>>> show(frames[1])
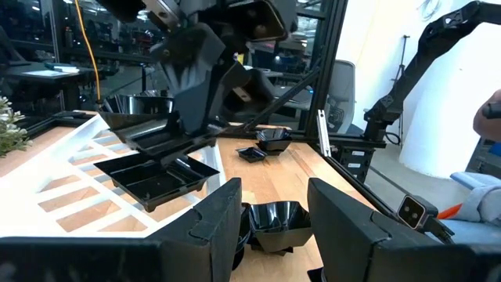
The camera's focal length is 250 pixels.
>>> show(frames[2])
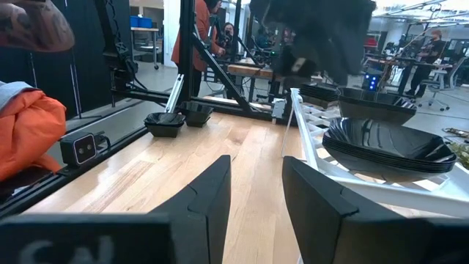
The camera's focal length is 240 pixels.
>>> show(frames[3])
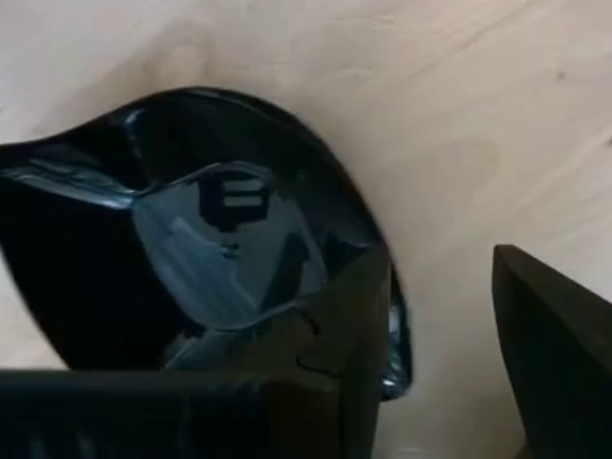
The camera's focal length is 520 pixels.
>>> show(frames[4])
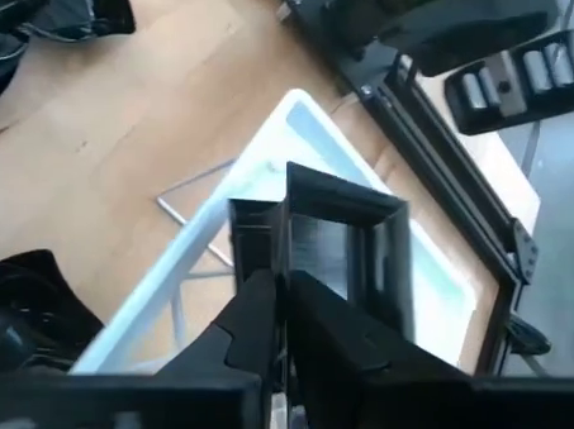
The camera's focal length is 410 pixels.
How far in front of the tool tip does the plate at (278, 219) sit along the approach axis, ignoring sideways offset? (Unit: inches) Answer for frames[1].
8 in
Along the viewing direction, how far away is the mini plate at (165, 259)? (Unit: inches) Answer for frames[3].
5 in
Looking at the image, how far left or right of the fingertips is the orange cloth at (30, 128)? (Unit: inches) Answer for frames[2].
14 in left
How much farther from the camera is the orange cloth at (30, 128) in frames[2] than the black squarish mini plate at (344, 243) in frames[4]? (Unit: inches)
10 in
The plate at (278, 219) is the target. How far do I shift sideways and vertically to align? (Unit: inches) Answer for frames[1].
1 in right, 6 in down
